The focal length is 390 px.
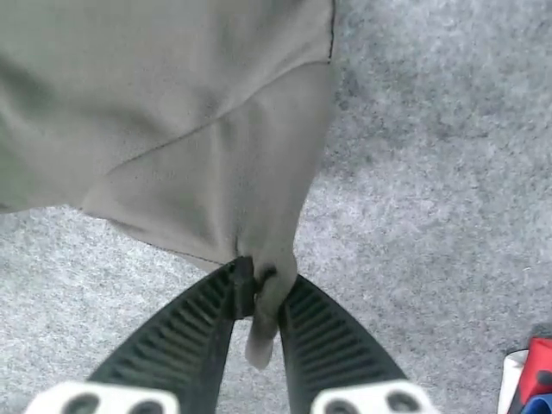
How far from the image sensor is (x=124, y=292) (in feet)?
0.734

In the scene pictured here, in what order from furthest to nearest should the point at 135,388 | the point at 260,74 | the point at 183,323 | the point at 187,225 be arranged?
the point at 187,225
the point at 260,74
the point at 183,323
the point at 135,388

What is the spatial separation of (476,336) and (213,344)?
197 mm

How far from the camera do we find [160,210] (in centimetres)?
18.0

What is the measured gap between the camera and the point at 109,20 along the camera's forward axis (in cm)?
15.3

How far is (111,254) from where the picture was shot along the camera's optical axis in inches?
8.37

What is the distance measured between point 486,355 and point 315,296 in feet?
0.601

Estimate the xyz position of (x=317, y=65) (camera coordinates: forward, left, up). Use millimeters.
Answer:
(161, -14, 58)

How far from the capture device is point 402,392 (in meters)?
0.075

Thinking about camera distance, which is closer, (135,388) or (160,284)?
(135,388)

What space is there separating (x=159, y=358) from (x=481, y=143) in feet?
0.546

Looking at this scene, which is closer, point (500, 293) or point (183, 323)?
point (183, 323)

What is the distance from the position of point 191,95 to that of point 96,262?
0.113 meters

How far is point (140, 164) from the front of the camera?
0.177 meters

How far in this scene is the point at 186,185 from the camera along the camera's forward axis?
177 millimetres

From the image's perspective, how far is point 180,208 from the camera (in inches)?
7.09

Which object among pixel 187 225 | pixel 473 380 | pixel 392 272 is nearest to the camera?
pixel 187 225

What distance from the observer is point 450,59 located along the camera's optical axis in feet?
0.549

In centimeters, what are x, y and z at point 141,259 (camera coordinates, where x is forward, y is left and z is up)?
(21.4, 7.9, -2.8)

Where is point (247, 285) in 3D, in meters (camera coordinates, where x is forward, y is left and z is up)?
(0.121, 0.011, -0.024)

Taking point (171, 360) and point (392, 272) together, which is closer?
point (171, 360)

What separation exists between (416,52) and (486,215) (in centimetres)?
9.0

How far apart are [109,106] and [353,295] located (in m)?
0.157
